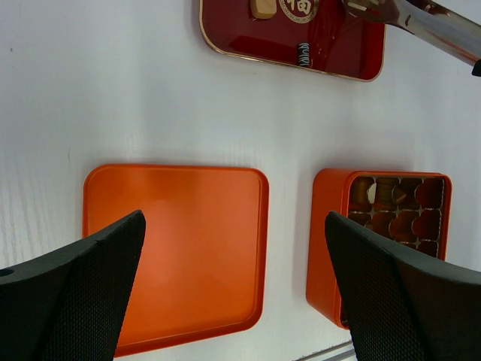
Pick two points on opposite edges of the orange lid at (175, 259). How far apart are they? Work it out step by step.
Real size ≈ 18.7 cm
Opposite edges: (175, 166), (175, 344)
Apparent size = 344 − 166 = 178 px
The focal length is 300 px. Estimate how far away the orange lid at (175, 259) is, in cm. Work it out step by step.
Depth = focal length × real size ÷ apparent size = 300 × 18.7 ÷ 178 = 31.5 cm
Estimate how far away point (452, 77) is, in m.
0.46
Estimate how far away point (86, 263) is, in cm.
9.2
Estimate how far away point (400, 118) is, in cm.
41.8
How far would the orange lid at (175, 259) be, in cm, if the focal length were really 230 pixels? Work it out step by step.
Depth = focal length × real size ÷ apparent size = 230 × 18.7 ÷ 178 = 24.2 cm
